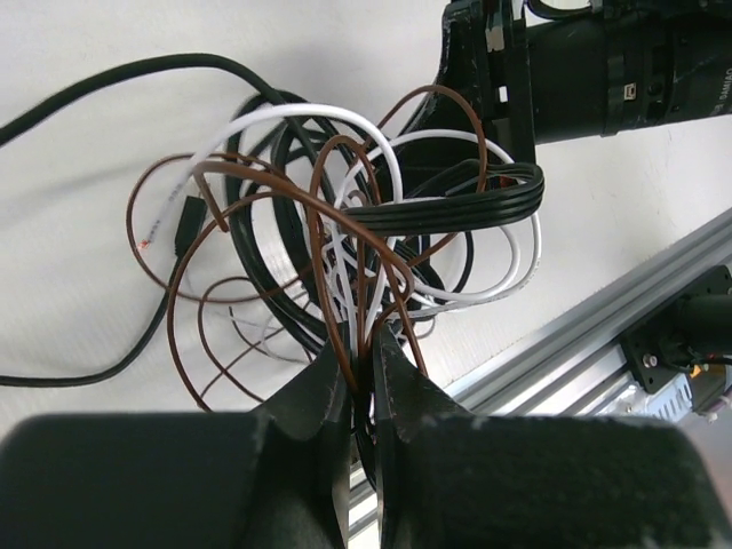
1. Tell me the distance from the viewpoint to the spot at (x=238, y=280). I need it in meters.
0.315
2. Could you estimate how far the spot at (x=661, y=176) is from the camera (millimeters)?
504
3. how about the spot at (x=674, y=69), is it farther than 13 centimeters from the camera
Yes.
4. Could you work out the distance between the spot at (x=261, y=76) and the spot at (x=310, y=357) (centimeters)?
21.5
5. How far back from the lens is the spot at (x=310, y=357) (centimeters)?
32.5
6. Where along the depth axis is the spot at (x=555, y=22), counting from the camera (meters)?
0.200
